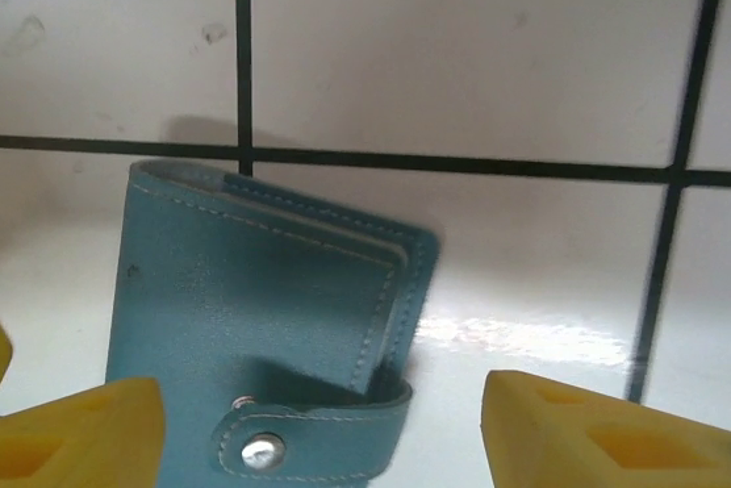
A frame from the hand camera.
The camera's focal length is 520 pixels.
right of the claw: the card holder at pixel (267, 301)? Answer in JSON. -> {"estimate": false}
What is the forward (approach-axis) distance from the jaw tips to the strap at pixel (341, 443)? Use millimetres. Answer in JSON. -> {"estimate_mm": 18}
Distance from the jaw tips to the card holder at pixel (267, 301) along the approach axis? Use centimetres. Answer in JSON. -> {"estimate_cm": 3.2}
